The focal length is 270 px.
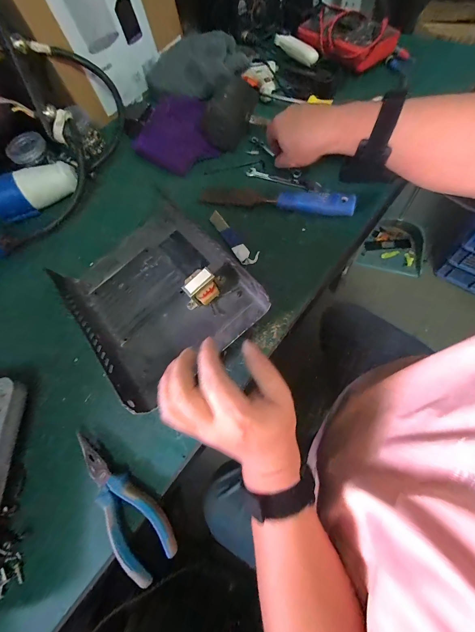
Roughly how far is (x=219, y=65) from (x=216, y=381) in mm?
603

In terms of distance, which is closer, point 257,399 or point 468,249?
point 257,399

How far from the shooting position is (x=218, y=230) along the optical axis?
39.7cm

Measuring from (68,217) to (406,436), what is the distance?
0.567 metres

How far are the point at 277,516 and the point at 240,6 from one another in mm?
835

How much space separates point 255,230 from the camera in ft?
1.266

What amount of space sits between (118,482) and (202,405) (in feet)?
0.525

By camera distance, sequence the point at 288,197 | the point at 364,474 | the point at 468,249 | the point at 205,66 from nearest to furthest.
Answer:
the point at 364,474 < the point at 288,197 < the point at 205,66 < the point at 468,249

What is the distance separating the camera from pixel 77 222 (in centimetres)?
45.1

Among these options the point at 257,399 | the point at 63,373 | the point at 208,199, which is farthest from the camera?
the point at 208,199

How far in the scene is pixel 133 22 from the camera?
469mm

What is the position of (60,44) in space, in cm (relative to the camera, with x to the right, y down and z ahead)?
(-28.5, -44.0, 43.2)

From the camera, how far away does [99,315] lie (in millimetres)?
348

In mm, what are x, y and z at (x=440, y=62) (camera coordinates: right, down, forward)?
(392, -491, 516)

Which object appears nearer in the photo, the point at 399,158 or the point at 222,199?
the point at 399,158

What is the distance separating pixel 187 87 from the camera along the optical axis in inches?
20.95

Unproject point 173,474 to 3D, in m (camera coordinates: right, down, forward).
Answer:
(-0.068, 0.167, 0.283)

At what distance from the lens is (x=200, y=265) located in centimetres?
34.3

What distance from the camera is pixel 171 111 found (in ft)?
1.595

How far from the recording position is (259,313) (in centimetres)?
30.3

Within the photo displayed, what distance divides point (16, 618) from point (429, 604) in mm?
360

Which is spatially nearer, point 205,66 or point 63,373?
point 63,373

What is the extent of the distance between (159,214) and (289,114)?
0.727ft
